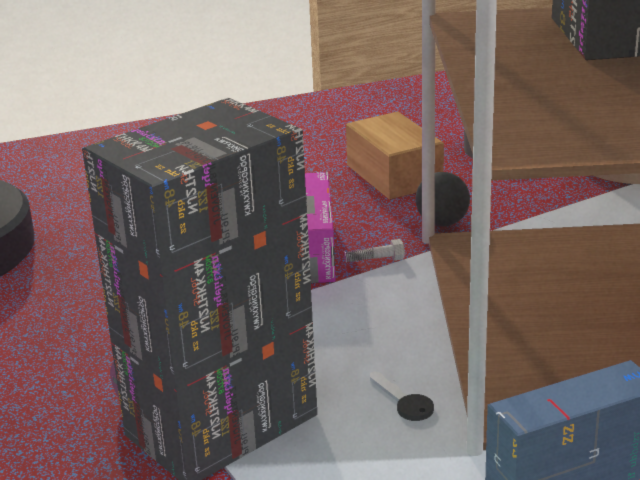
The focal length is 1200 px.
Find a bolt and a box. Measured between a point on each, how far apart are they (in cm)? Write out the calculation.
Bolt: at (377, 252), depth ≈ 83.0 cm
Box: at (206, 282), depth ≈ 59.1 cm
Difference across the image ≈ 9.6 cm
Depth difference = 83.0 − 59.1 = 23.9 cm
Straight-line distance = √(difference across the image² + depth difference²) = √(9.6² + 23.9²) = 25.8 cm
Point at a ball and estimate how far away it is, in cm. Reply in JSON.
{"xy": [447, 199], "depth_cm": 85.7}
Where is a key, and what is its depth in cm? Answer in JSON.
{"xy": [405, 402], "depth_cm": 68.6}
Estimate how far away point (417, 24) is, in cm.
235.6
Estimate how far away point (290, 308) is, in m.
0.64
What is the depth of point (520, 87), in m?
0.66
